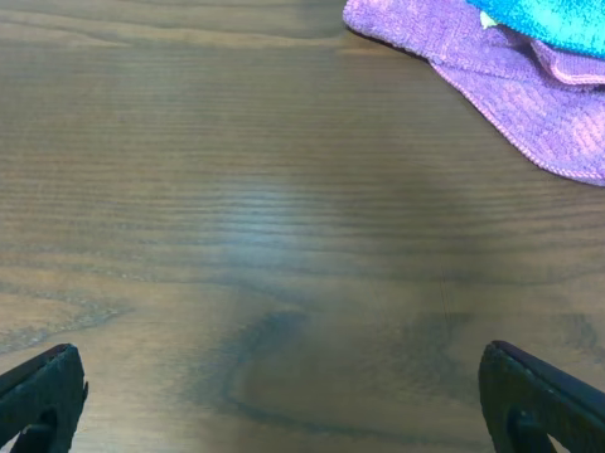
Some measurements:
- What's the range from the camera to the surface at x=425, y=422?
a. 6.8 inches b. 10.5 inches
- a
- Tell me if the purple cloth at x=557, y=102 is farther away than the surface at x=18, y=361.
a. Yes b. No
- a
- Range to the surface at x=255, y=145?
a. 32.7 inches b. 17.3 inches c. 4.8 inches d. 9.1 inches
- d
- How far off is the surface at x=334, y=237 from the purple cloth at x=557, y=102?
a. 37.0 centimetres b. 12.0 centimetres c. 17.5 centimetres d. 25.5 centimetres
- c
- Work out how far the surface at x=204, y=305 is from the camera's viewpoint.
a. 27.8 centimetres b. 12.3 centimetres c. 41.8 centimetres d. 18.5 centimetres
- d
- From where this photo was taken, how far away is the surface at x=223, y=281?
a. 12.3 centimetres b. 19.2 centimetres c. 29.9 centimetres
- b
